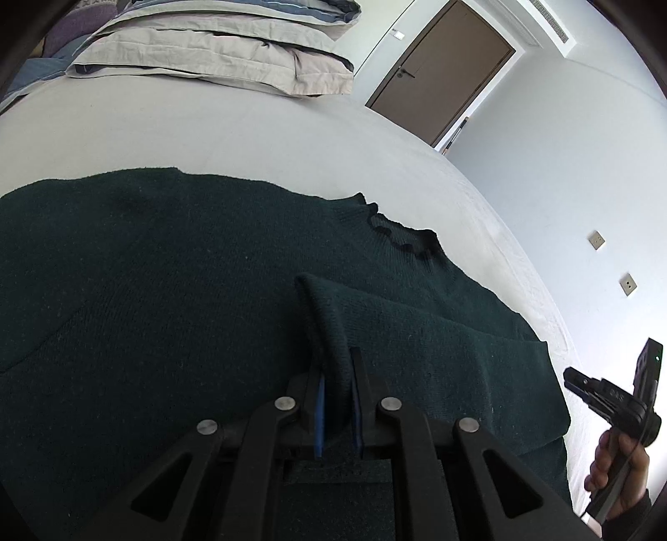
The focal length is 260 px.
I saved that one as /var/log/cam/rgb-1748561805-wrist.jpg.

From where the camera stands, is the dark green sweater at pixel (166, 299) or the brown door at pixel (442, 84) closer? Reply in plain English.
That's the dark green sweater.
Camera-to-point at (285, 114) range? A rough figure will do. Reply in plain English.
The depth is 35 cm.
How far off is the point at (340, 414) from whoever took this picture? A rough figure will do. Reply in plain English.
The depth is 10 cm.
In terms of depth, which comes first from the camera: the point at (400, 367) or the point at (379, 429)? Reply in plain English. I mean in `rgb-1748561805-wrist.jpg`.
The point at (379, 429) is nearer.
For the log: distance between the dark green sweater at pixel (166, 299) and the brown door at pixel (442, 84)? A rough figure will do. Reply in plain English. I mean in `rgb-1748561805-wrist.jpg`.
Approximately 301 cm.
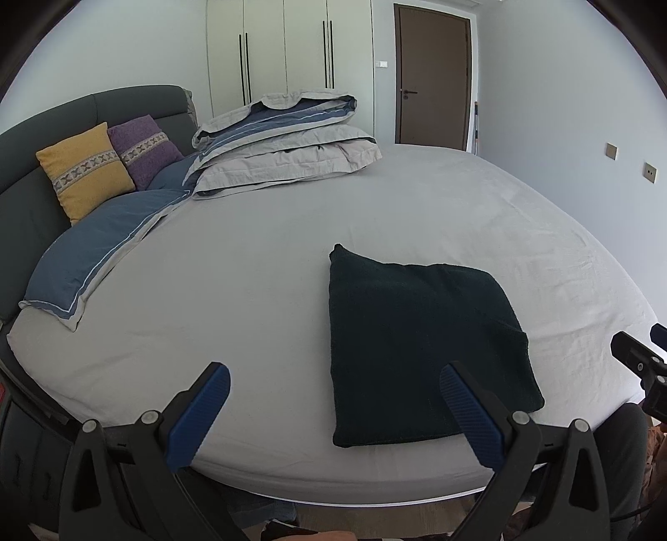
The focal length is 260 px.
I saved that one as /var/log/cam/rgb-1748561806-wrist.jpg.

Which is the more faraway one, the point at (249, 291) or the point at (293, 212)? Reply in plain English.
The point at (293, 212) is the farther one.
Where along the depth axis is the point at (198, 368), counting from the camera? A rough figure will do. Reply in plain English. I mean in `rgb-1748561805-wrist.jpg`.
9 cm from the camera.
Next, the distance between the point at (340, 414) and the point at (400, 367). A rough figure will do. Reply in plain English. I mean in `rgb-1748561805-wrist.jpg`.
~5 cm
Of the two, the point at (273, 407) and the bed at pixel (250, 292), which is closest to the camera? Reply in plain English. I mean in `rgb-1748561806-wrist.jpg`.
The point at (273, 407) sits closer.
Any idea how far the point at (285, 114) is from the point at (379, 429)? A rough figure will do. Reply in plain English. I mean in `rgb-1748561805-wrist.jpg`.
Straight line: 45 cm.
